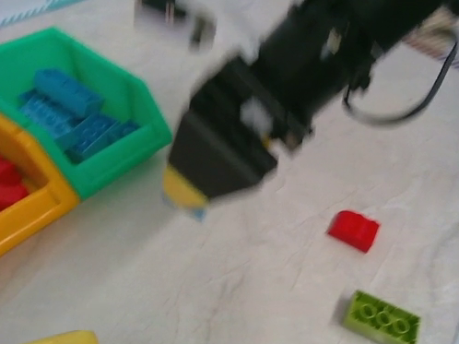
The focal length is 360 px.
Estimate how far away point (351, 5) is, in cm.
18.3
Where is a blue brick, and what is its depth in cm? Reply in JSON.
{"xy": [61, 88], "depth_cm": 38.5}
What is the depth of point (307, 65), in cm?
19.8
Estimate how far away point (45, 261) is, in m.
0.33
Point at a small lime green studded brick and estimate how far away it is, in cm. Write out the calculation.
Location: (391, 326)
Edges: (348, 307), (416, 337)
Span in pixels = sqrt((416 - 348)^2 + (337 - 307)^2) = 74 px
Physical span ≈ 6.6 cm
Depth = focal length * physical span / span in pixels = 360 * 6.6 / 74 = 32.1 cm
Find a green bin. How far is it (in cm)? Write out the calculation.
Location: (14, 60)
Edges: (15, 41), (135, 164)
Span in pixels = sqrt((135 - 15)^2 + (164 - 41)^2) = 172 px
Physical span ≈ 18.4 cm
Depth = focal length * physical span / span in pixels = 360 * 18.4 / 172 = 38.5 cm
